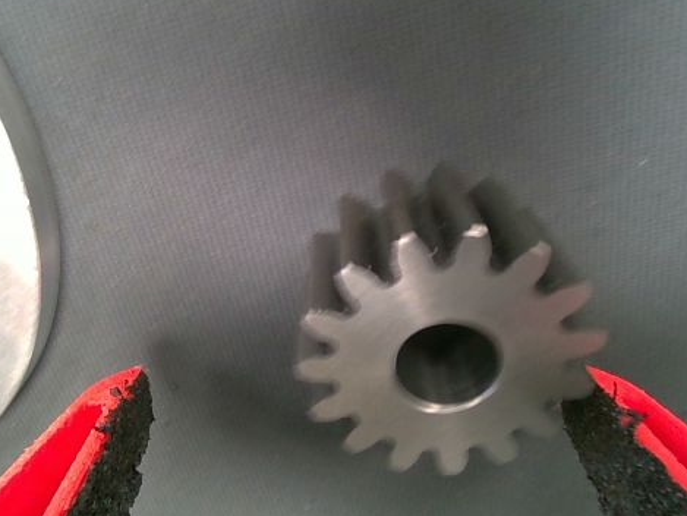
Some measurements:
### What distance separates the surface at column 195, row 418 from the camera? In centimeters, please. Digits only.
11.4

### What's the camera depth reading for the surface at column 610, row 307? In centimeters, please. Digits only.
10.3

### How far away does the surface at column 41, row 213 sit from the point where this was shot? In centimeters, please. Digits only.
8.8

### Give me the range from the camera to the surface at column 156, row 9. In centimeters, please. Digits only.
7.9

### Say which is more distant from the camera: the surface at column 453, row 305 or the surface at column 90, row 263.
surface at column 90, row 263

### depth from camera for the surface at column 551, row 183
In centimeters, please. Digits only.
9.2

